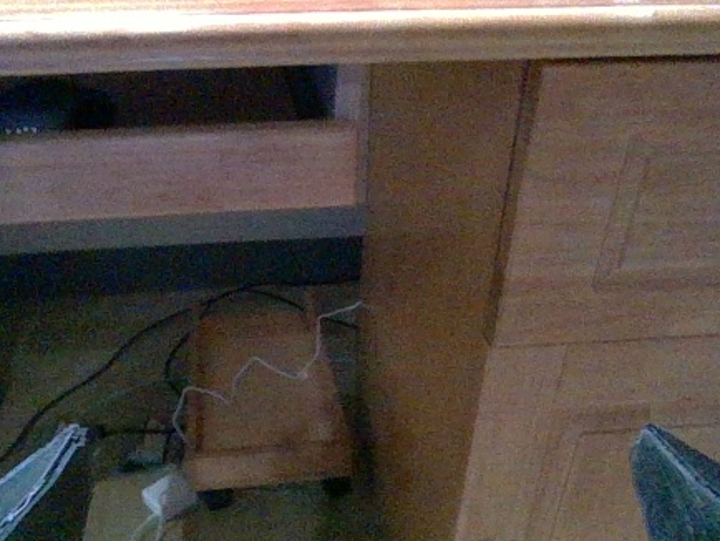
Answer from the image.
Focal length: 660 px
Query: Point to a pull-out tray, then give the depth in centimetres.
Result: (70, 176), 36.3 centimetres
